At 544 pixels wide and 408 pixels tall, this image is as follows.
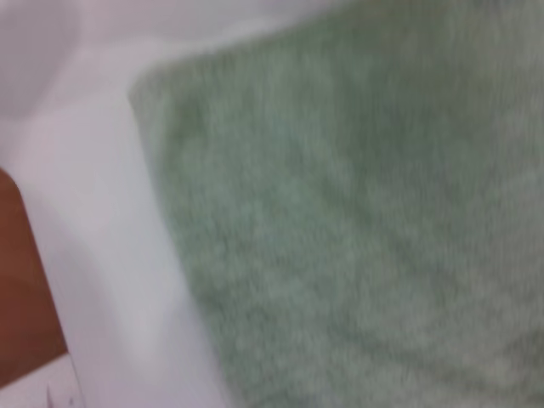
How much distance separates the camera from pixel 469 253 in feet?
0.944

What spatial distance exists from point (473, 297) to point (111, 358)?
0.664 ft

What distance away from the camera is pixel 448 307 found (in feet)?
0.921

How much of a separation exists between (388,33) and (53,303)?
0.262m

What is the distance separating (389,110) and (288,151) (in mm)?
66

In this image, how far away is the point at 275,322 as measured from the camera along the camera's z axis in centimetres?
28.6

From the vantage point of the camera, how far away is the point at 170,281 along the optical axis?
0.300 metres

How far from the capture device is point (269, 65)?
12.89 inches

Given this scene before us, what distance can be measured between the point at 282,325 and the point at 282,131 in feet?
0.380

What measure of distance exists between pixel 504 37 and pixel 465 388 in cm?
20.9

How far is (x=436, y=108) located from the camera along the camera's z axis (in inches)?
12.29

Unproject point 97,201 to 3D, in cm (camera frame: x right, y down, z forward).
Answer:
(-11.1, -0.3, 31.7)

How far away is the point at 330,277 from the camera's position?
0.291 metres

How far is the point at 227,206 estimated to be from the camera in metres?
0.307

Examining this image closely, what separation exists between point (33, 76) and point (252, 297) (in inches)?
8.32

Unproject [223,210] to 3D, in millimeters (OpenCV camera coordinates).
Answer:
(-32, 3, 307)

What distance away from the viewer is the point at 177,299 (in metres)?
0.297

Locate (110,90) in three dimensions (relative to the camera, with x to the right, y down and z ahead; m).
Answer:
(-0.109, -0.075, 0.338)
